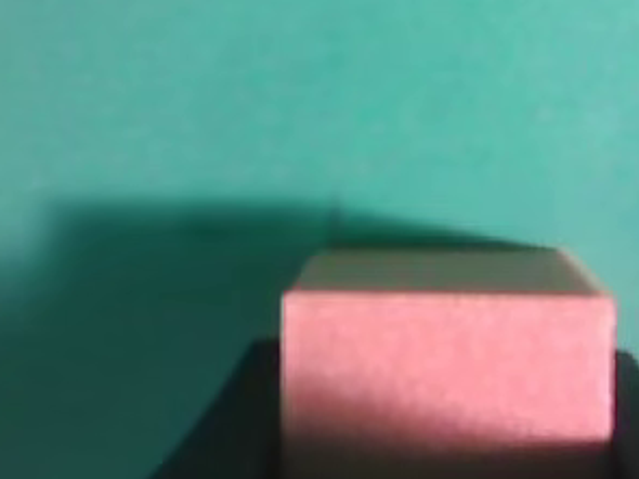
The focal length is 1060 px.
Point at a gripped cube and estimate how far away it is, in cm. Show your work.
Location: (447, 373)
Endpoints: (283, 430), (610, 435)
Size in the image = √((610 - 283)² + (435 - 430)²) = 327 px
Real size ≈ 3.0 cm
Distance from the camera = focal length · real size / size in the image = 1060 · 3.0 / 327 = 9.7 cm
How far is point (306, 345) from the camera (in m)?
0.096
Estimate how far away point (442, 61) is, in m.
0.123
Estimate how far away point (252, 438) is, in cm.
9.4
